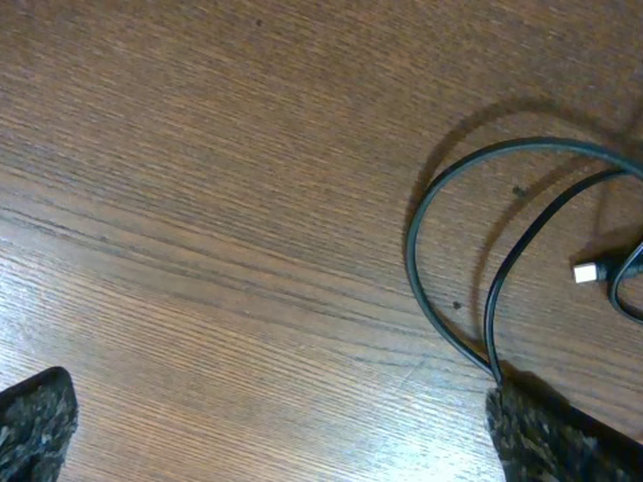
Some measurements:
- how far away is point (398, 364) from the camera in this shot
[centimetres]
= 19.0
- Q: distance between point (537, 75) and point (141, 149) in centimetres?
= 15.1
- closer to camera: point (509, 330) or point (149, 95)?
= point (149, 95)
- the depth at point (141, 149) in centimetres?
= 16.4
